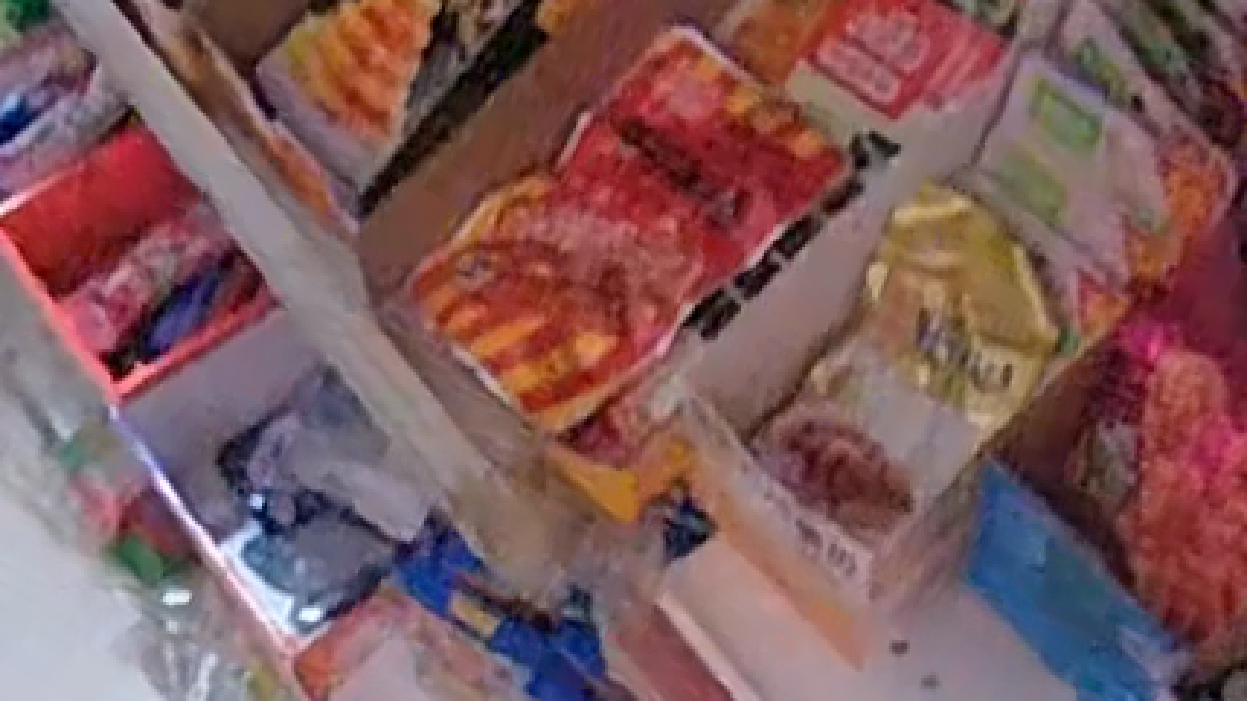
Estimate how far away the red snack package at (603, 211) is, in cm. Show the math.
Endpoints: (474, 374), (774, 88)
True size ≈ 14.2 cm
Size in pixels = √((774 - 474)² + (374 - 88)²) = 414 px
Focal length ≈ 1730 px
Distance from the camera = focal length × true size / size in pixels = 1730 × 14.2 / 414 = 59.3 cm
